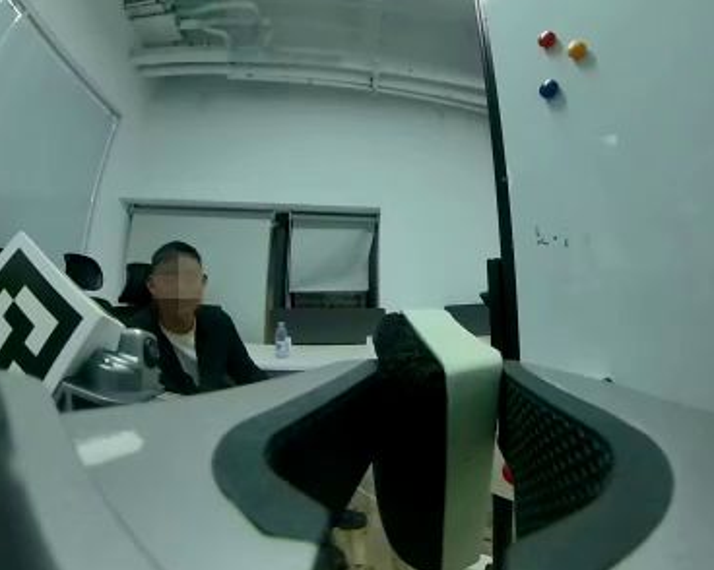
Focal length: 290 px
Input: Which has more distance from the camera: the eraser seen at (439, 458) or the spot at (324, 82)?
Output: the spot at (324, 82)
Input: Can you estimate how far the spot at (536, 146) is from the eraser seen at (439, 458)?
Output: 0.39 meters
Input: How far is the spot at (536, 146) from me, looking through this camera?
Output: 0.31 meters
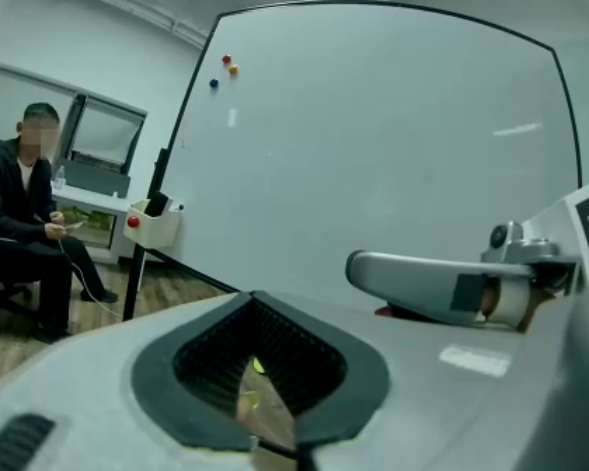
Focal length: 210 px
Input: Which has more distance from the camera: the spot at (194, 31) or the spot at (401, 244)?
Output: the spot at (194, 31)
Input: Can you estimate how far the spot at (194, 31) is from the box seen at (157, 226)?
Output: 2.60 meters
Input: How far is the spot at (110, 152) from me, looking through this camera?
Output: 1.70 meters
